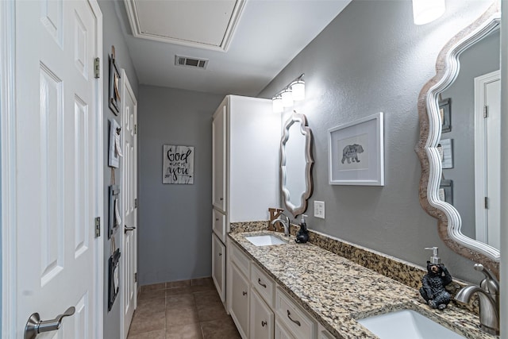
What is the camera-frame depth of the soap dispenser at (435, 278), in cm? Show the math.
Opposite edges: (437, 248), (429, 306)
Actual size parallel to the image plane ≈ 23.0 cm
Size in pixels = √((437 - 429)² + (306 - 248)²) = 59 px
Focal length ≈ 270 px
Distance from the camera = focal length × actual size / size in pixels = 270 × 23.0 / 59 = 105.3 cm
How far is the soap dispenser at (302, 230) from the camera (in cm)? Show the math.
Opposite edges: (305, 215), (297, 243)
Actual size parallel to the image plane ≈ 22.8 cm
Size in pixels = √((305 - 297)² + (243 - 215)²) = 29 px
Distance from the camera = focal length × actual size / size in pixels = 270 × 22.8 / 29 = 212.3 cm
